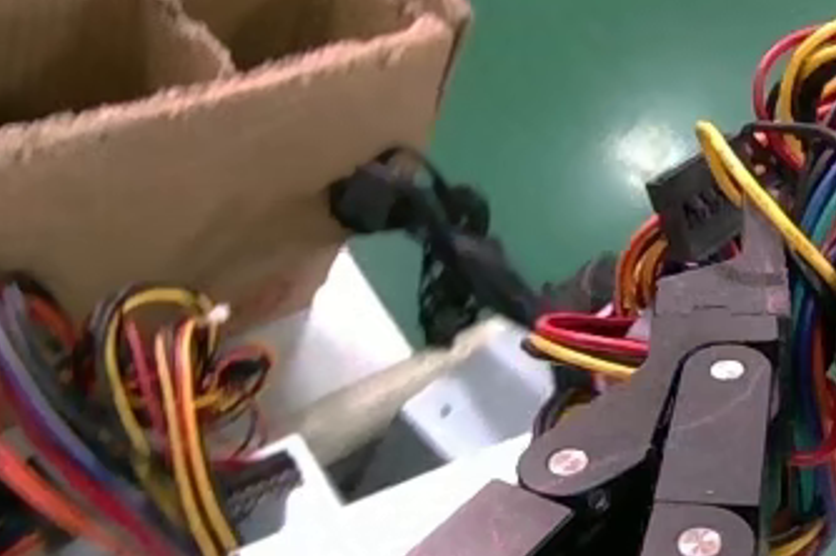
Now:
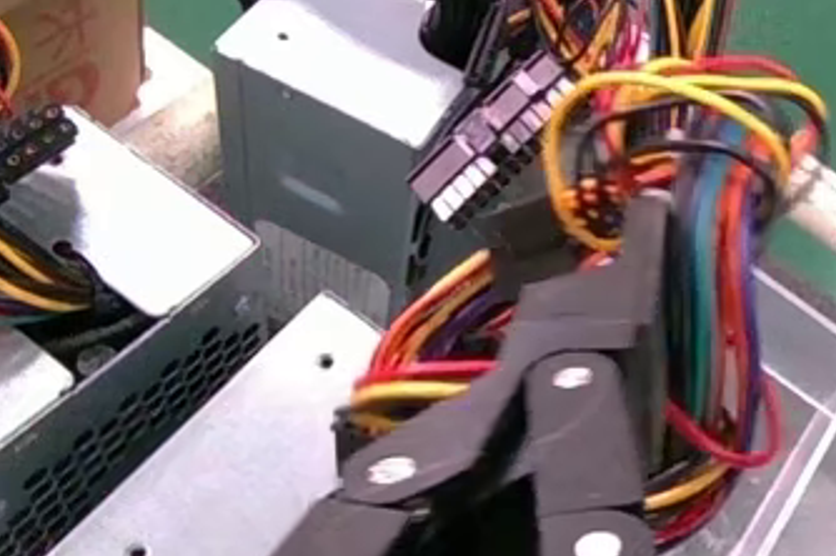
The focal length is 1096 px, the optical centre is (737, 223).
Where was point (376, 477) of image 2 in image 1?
on the gripper
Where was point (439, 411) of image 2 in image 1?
on the gripper
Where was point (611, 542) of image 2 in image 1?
on the gripper
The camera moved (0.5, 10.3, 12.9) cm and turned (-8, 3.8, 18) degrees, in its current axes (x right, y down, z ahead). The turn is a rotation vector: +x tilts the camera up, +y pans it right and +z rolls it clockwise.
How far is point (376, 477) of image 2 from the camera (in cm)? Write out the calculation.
In image 1: it moves with the camera, so can't triangulate
Depth ≈ 10.2 cm
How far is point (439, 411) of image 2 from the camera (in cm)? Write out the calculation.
In image 1: it moves with the camera, so can't triangulate
Depth ≈ 11.2 cm
